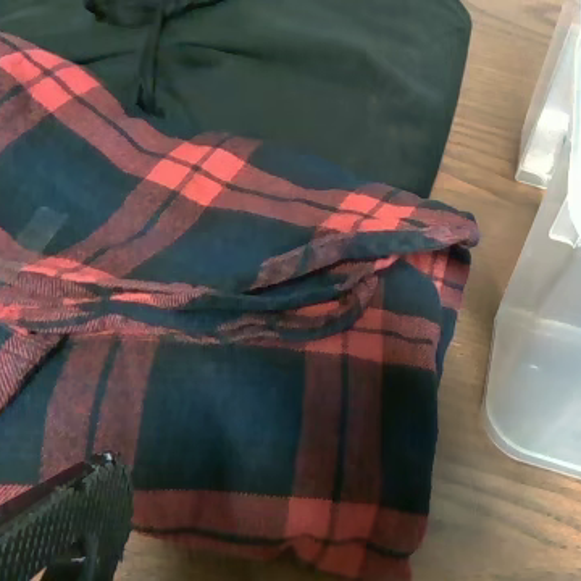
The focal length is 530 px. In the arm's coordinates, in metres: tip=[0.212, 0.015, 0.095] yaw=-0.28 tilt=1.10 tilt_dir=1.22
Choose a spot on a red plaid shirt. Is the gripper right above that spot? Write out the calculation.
Red plaid shirt: at (173, 291)
Spot straight below the gripper: (323, 563)
Error right in the image ≈ -0.061 m
Error up in the image ≈ 0.080 m
Image right, in the arm's axes = (cos(yaw), sin(yaw)) = (cos(-0.28), sin(-0.28)) = (0.961, -0.276)
Image up, in the arm's axes = (-sin(yaw), cos(yaw)) = (0.276, 0.961)
Move = error right * image right + error up * image up = -0.061 * (0.961, -0.276) + 0.080 * (0.276, 0.961) = (-0.037, 0.094) m
New position = tip + move = (0.212, 0.015) + (-0.037, 0.094) = (0.175, 0.109) m
Distance to move = sqrt((-0.037)^2 + 0.094^2) = 0.101 m
Lined up (within 0.02 m)? 0.101 >= 0.02, so no
